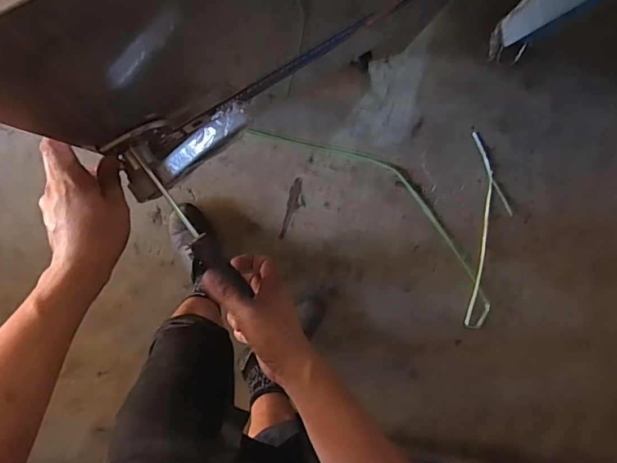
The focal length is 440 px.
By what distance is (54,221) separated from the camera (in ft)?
1.463

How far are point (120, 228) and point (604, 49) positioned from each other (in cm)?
137.9

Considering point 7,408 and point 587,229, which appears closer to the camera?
point 7,408

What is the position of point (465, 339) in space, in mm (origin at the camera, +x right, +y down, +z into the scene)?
(508, 350, 1393)

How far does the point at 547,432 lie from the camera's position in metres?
1.375

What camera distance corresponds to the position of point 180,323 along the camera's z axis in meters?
0.862

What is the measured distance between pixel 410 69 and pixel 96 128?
1071 millimetres

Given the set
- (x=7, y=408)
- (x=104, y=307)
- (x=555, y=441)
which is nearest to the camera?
(x=7, y=408)

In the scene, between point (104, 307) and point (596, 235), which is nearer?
point (104, 307)

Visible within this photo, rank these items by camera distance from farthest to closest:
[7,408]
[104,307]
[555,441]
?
[555,441] > [104,307] > [7,408]

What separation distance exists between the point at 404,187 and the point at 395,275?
0.907 ft

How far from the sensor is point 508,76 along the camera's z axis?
132.5cm

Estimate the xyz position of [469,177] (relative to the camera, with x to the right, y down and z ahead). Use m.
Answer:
(0.507, -0.169, 1.349)

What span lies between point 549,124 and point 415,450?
111.5 cm

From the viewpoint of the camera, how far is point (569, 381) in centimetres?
135.5

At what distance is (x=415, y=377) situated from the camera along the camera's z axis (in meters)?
1.379

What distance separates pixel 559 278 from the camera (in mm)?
1397

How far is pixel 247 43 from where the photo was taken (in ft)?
4.098

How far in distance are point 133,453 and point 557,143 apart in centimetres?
144.1

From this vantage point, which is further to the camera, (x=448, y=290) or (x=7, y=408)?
(x=448, y=290)

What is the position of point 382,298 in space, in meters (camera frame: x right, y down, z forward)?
(0.233, 0.207, 1.362)

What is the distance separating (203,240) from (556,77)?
131.5 cm

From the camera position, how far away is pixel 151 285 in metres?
1.274
